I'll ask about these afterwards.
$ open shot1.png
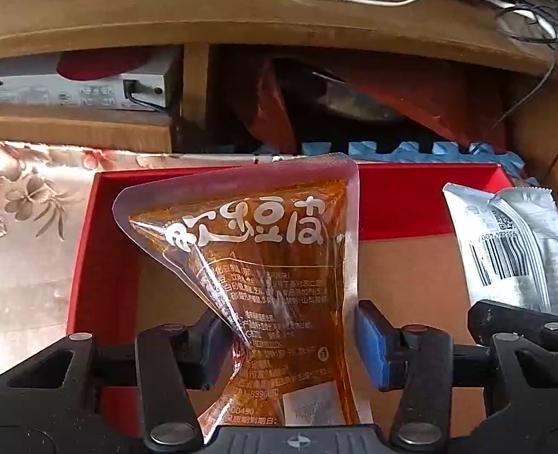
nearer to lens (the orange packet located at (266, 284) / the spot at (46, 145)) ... the orange packet located at (266, 284)
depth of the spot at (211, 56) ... 31 cm
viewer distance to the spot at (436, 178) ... 28 cm
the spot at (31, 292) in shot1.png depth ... 25 cm
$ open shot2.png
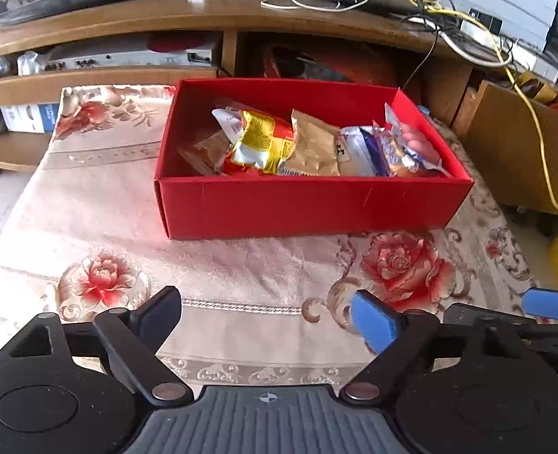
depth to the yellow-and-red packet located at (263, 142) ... 29 cm
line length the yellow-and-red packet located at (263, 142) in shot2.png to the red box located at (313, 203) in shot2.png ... 8 cm
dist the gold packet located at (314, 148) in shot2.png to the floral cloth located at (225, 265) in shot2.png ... 12 cm
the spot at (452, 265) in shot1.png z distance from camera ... 30 cm
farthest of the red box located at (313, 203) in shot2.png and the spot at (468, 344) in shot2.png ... the red box located at (313, 203) in shot2.png
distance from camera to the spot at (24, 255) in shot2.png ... 23 cm
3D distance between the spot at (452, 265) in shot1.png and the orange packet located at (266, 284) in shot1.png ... 21 cm
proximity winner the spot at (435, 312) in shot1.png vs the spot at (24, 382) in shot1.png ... the spot at (24, 382) in shot1.png
